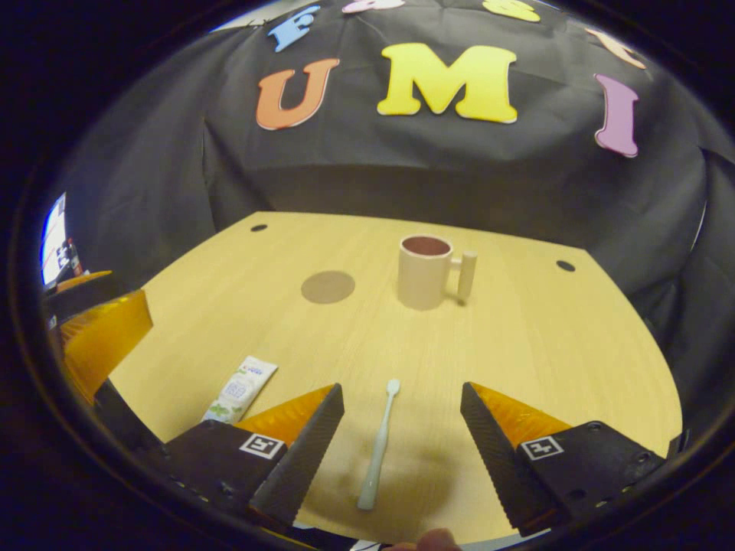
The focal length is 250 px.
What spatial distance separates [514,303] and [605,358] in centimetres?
19.0

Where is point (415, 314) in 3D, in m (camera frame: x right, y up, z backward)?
(0.067, -0.062, -0.338)

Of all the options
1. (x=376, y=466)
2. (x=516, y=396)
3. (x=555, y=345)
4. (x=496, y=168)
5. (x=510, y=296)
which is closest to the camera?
(x=376, y=466)

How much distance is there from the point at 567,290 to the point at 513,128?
455mm

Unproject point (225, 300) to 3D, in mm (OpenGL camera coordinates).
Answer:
(-248, -45, -372)

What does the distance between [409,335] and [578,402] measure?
246 mm

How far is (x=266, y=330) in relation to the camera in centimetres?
31.3

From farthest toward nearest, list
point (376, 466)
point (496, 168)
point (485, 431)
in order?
point (496, 168)
point (376, 466)
point (485, 431)

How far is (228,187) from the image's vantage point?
0.791 metres

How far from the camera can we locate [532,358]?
0.798ft

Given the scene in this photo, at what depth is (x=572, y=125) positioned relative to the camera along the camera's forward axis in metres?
0.325

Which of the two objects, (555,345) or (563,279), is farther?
(563,279)

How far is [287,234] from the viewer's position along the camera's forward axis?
0.608 m

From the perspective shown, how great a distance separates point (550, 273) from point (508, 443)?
19.00 inches

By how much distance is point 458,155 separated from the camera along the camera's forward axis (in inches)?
20.25

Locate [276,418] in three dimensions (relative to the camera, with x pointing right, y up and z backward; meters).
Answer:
(-0.048, -0.077, -0.095)

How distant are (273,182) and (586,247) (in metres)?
1.009

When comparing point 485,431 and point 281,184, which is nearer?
point 485,431

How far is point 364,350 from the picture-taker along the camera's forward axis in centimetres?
28.3

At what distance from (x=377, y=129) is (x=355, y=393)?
0.662 m

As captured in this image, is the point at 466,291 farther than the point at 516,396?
Yes

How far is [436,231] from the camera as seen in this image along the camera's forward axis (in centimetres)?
60.5

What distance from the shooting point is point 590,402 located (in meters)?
0.160
